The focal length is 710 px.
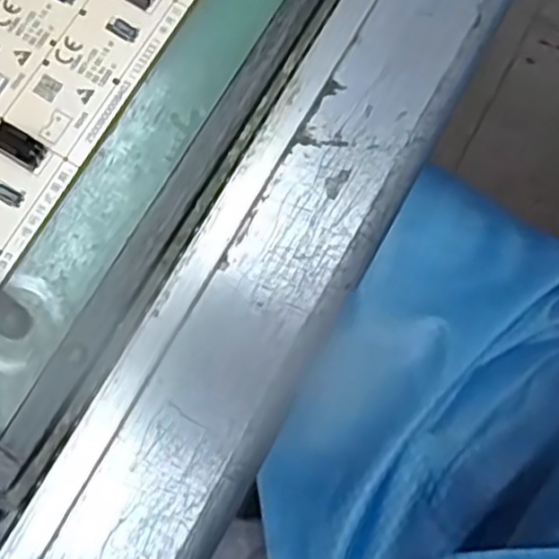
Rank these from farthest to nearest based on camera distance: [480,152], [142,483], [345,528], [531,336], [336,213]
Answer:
[480,152], [531,336], [345,528], [336,213], [142,483]

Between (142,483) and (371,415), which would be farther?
(371,415)

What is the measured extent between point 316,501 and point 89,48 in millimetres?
277

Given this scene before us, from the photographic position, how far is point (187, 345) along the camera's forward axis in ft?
0.665

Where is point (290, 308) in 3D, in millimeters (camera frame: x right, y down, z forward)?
(2, 7, 209)

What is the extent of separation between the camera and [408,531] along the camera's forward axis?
1.292 ft

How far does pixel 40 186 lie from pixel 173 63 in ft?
0.194

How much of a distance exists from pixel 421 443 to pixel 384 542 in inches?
2.01

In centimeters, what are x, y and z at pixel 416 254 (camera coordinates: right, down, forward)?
(7.8, -1.7, 44.6)

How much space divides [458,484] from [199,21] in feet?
0.918

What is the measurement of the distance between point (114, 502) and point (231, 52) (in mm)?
140

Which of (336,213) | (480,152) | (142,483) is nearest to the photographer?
(142,483)

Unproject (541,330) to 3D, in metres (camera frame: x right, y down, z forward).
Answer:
(0.141, 0.025, 0.439)

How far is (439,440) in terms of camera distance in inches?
15.79

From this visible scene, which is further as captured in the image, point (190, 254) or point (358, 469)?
point (358, 469)

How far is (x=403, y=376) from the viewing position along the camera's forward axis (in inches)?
16.08

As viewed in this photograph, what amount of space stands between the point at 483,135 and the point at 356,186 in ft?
3.159

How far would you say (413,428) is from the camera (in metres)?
0.399

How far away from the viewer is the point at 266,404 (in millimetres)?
206

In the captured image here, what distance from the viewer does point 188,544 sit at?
0.196 meters

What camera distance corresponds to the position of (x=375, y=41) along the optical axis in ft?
0.744

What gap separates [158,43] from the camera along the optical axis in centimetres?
22.0

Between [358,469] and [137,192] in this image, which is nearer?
[137,192]
